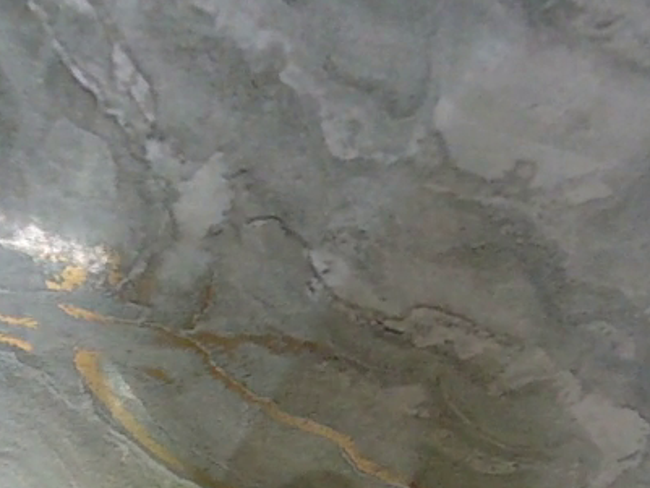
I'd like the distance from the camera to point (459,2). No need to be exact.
around 6 cm
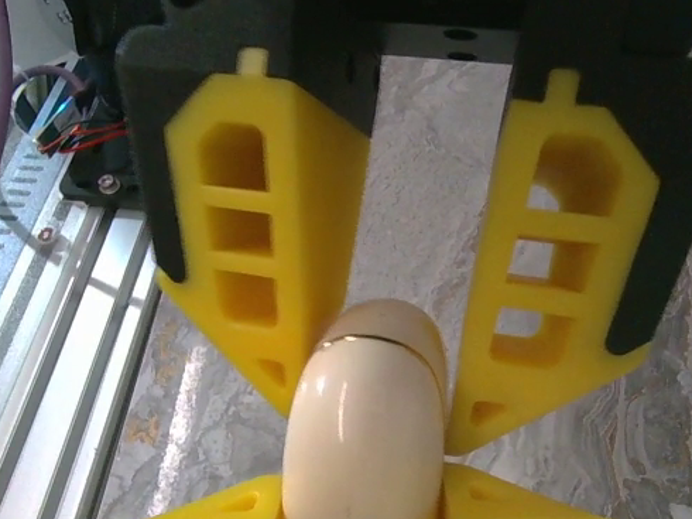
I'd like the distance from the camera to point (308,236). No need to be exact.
around 9 cm
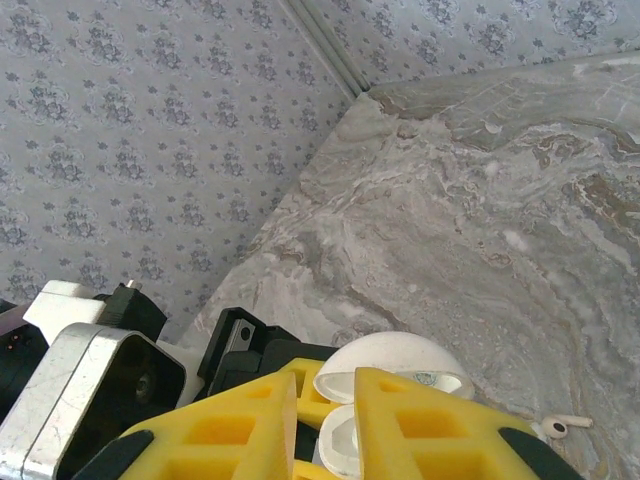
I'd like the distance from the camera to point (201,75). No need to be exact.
around 65 cm
